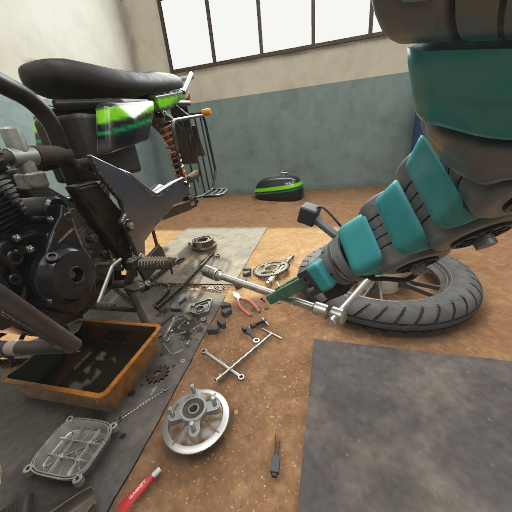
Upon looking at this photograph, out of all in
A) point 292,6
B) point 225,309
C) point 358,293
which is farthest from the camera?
point 292,6

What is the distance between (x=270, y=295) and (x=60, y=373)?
690 mm

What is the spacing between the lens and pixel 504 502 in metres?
0.42

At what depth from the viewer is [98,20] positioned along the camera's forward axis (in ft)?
7.39

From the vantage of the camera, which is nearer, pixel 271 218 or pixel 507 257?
pixel 507 257

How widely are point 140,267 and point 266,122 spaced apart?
240.7cm

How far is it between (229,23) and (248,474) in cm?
313.7

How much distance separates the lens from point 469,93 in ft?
0.35

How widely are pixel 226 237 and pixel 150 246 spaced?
1.614 feet

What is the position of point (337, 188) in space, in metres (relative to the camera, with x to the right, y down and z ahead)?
(0.853, -0.706, 2.759)

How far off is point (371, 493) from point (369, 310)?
433 mm

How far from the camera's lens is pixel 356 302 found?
31.87 inches

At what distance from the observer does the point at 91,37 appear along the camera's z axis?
2.19 m

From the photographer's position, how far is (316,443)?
529 mm

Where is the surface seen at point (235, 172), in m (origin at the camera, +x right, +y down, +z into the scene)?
(-0.228, -0.929, 2.934)

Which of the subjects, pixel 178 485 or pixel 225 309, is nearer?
pixel 178 485

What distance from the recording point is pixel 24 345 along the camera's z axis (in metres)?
0.46

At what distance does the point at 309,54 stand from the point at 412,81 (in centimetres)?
283.6

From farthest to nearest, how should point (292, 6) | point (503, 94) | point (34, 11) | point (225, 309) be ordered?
point (292, 6) → point (34, 11) → point (225, 309) → point (503, 94)

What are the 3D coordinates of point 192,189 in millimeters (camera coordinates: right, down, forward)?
(-755, -791, 3135)

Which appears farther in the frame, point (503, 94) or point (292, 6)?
point (292, 6)

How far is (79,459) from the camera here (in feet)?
1.74

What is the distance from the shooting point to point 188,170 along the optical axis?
3047 mm
